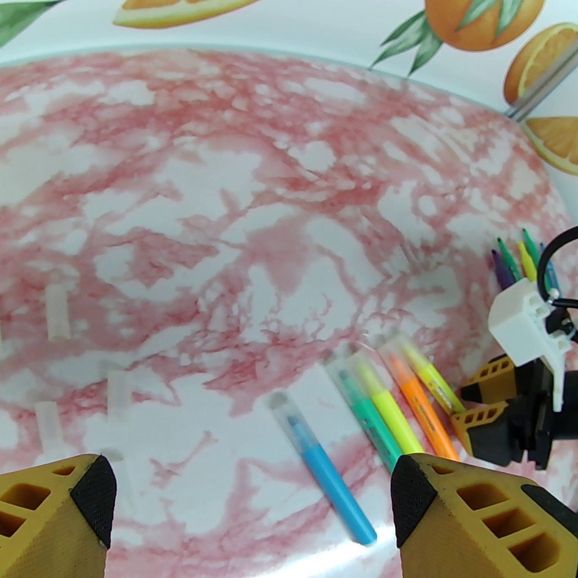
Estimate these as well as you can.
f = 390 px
### Project the centers of the purple pen near column 502, row 271 and the blue pen near column 292, row 422 onto the image's horizontal axis. Which end of the resulting interval, right or left, comes from the blue pen near column 292, row 422?
Left

### Moving the blue pen near column 292, row 422 only sideways to close the gap with the purple pen near column 502, row 271, does it go right or left?
Right

### To make the blue pen near column 292, row 422 as far from the camera as the purple pen near column 502, row 271, which way would the blue pen near column 292, row 422 need to move, away from the camera or toward the camera?
Away from the camera

### If the image is read out row by row starting from the top, is the purple pen near column 502, row 271 reached before the blue pen near column 292, row 422?
Yes

### Does reaching the blue pen near column 292, row 422 with the camera take a longer move than reaching the purple pen near column 502, row 271?
No

